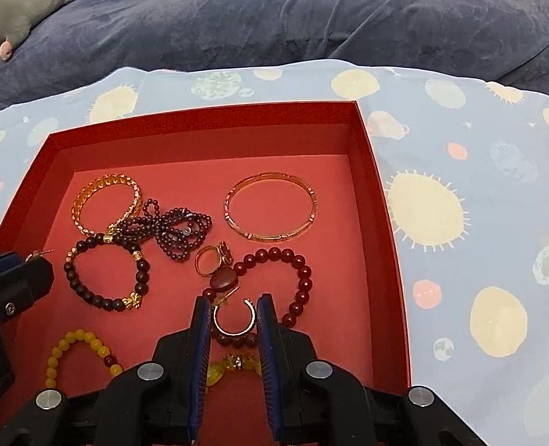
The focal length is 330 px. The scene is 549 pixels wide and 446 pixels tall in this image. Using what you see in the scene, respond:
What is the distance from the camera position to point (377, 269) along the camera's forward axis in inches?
6.62

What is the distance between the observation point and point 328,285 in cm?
19.0

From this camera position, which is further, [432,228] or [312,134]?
[312,134]

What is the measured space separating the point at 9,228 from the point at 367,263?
0.780 ft

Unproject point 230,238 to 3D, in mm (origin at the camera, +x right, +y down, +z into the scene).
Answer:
(-28, 10, 212)

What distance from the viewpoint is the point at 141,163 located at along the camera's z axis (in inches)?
9.93

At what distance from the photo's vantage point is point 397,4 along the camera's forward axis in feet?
1.961

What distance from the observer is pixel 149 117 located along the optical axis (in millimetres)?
218

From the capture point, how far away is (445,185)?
22.7cm

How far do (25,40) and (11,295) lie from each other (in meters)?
1.024

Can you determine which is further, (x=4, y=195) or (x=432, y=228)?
(x=4, y=195)

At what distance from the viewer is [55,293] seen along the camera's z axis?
0.633 ft

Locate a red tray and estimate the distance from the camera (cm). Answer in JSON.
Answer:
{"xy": [383, 208], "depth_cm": 15.8}

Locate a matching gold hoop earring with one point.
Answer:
(233,319)

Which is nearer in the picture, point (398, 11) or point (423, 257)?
point (423, 257)

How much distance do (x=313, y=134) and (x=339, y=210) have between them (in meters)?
0.058

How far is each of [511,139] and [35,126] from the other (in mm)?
521

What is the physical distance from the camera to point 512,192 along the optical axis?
0.220 m

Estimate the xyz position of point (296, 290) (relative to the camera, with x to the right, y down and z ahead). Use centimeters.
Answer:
(1.3, 3.9, 18.9)

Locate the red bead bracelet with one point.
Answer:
(304, 283)
